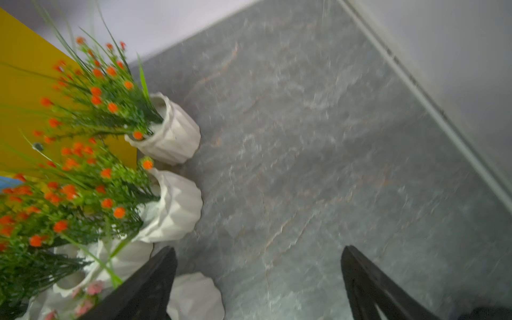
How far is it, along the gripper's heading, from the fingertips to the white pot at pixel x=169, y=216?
Around 105 millimetres
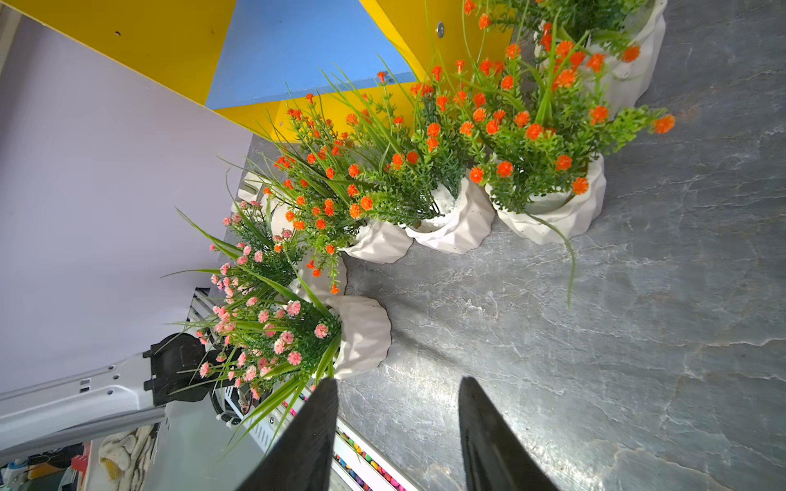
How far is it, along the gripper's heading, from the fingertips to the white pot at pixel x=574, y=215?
Around 133 millimetres
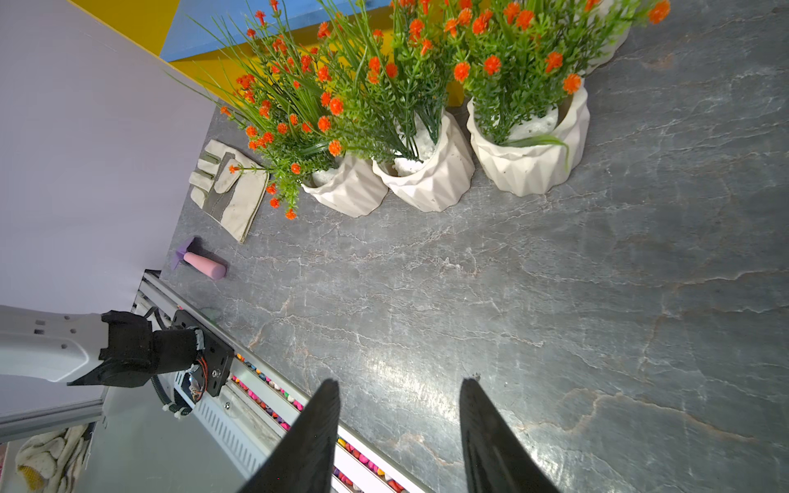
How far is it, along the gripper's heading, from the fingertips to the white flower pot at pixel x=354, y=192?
Around 236 millimetres
